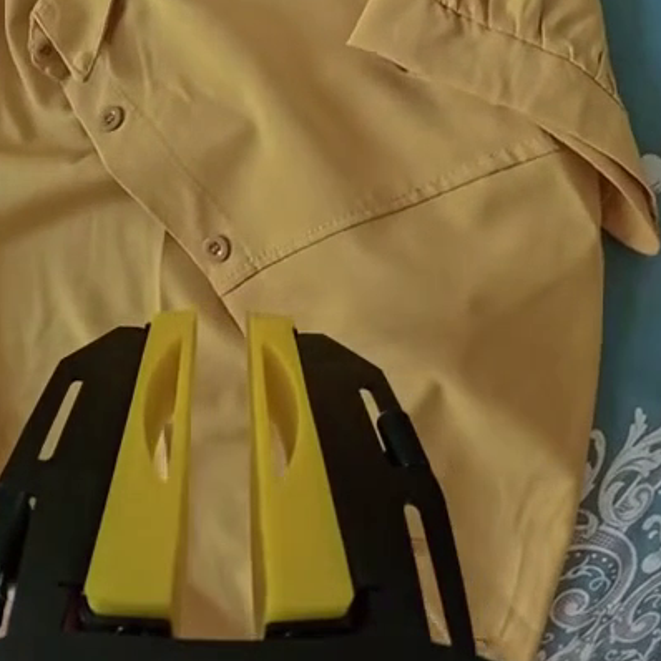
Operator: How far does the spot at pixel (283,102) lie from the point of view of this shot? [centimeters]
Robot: Around 23.5 cm
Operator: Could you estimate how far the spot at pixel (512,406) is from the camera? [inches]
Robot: Around 10.1 in
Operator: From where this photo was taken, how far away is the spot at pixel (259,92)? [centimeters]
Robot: Around 23.6 cm
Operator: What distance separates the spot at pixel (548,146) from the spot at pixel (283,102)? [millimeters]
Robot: Around 140 mm
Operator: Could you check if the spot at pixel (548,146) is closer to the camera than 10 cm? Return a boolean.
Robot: False
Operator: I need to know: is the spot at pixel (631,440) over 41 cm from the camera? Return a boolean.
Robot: False
